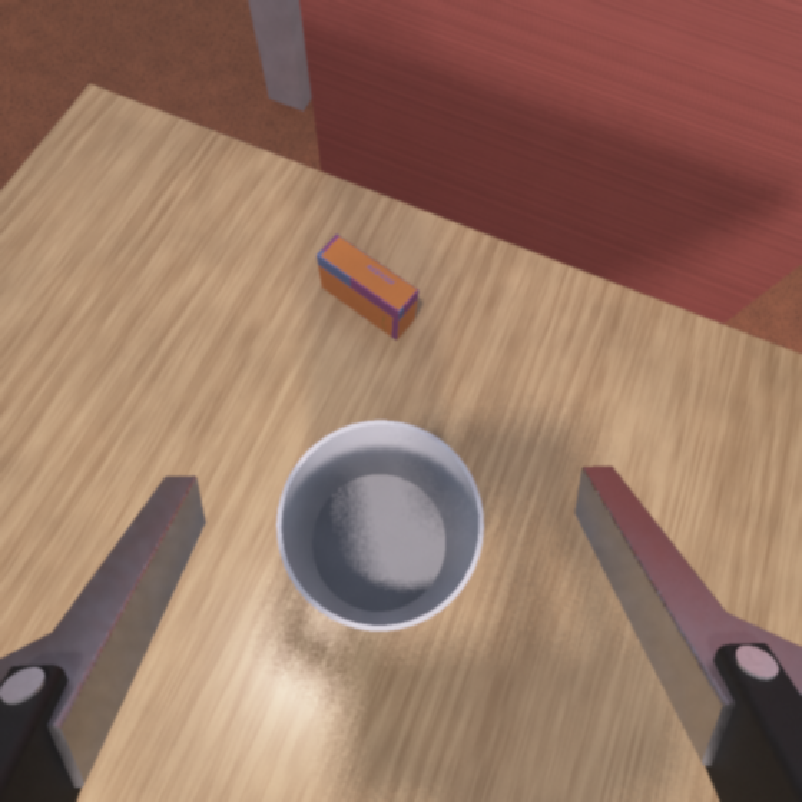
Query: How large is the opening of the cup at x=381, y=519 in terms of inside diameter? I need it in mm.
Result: 71mm
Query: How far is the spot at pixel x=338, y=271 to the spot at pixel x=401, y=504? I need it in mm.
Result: 130mm
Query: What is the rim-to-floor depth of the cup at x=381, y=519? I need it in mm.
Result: 87mm
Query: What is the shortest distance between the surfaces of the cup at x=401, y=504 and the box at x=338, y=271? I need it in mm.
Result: 79mm
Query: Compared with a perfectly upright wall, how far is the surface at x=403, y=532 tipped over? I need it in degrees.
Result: 90 degrees
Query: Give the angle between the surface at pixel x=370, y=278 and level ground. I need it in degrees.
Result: 1 degree
